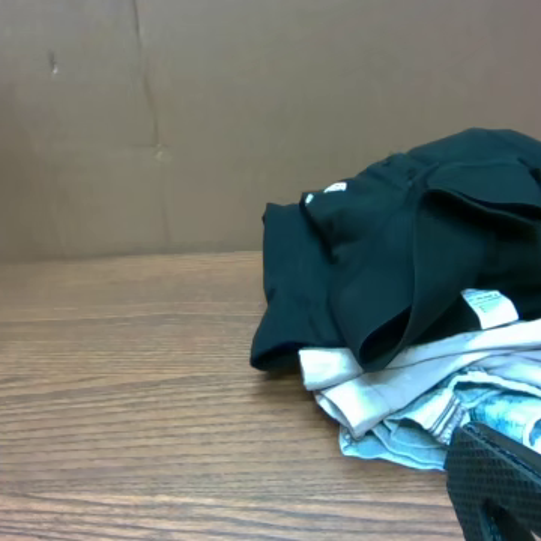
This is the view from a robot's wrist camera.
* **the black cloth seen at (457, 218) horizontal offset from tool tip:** right: 5.7 in
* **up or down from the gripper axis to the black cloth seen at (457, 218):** down
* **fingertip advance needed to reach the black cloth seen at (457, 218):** 8.3 in
